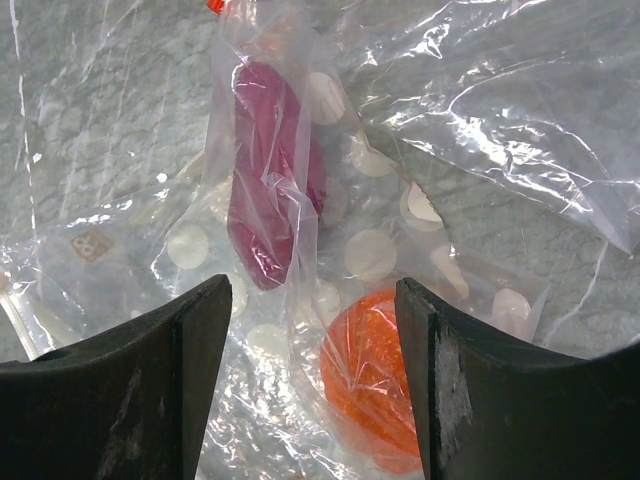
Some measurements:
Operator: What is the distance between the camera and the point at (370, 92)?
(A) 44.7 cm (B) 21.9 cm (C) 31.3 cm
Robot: B
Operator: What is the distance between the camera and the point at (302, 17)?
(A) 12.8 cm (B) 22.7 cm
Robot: B
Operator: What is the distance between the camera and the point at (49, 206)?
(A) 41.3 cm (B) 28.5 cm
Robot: B
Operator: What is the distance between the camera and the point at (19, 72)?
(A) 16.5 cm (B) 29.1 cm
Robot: B
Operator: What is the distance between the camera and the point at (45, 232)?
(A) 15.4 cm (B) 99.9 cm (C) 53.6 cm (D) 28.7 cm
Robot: D
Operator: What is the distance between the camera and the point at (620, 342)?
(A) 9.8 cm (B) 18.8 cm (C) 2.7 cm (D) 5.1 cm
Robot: B
